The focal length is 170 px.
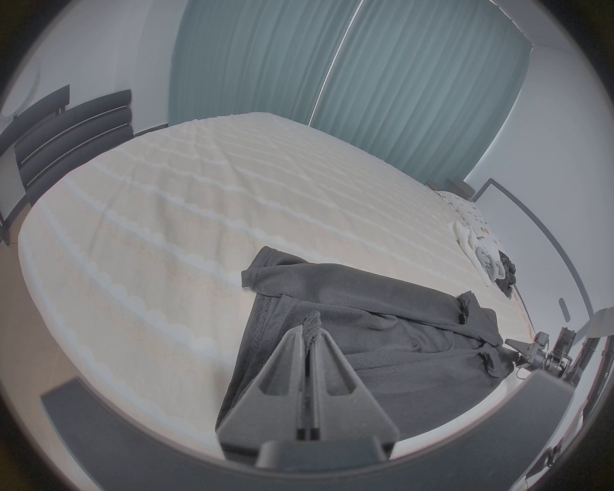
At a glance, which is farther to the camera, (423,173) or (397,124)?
(423,173)

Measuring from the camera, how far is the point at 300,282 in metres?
0.175

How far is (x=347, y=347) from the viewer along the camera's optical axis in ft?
0.507

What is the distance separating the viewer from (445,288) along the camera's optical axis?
30.4 centimetres

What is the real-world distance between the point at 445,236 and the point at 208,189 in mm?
758

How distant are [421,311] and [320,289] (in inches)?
6.89

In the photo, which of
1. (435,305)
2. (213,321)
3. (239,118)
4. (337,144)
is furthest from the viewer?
(337,144)

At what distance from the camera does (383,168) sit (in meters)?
0.876

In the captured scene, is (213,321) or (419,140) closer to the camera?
(213,321)

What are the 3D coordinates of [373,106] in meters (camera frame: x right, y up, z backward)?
(0.575, 1.196, -1.100)

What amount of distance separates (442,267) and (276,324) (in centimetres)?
43.6

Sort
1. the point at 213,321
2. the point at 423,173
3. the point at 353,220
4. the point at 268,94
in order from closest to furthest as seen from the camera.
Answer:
1. the point at 213,321
2. the point at 353,220
3. the point at 268,94
4. the point at 423,173

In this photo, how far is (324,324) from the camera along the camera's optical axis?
16.1 cm

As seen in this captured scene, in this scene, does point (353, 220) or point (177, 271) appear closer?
point (177, 271)

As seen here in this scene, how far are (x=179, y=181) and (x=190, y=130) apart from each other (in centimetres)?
35.7

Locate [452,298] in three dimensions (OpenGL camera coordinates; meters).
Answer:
(0.301, -0.108, -0.264)

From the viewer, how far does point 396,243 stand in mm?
352

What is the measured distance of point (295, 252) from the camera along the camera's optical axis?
235mm

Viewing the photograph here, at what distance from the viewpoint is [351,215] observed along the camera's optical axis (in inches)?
13.95

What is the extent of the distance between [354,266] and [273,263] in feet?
0.443

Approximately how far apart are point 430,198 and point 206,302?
4.063ft

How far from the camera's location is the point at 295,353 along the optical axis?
0.065 metres

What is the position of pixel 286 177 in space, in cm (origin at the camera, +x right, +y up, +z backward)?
(-4.7, 15.8, -36.9)
